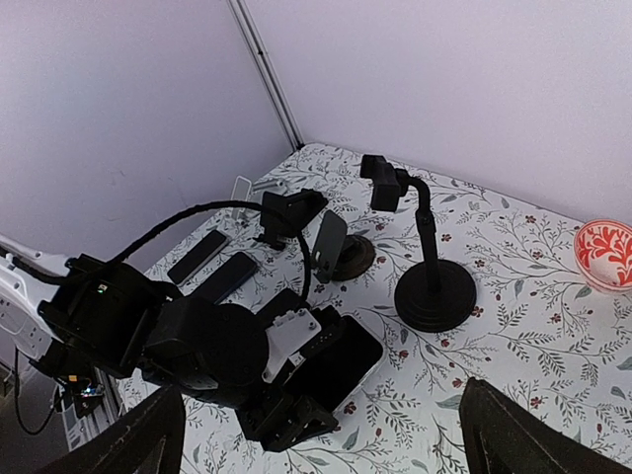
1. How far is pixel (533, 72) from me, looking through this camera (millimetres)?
Close to 357mm.
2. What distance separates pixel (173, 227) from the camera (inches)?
Approximately 31.3in.
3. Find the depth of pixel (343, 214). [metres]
Maybe 0.624m.
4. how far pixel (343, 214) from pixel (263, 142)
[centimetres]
Somewhere around 38.9cm.
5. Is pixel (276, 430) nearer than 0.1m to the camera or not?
no
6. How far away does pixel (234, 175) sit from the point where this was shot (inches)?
Somewhere near 34.0in.
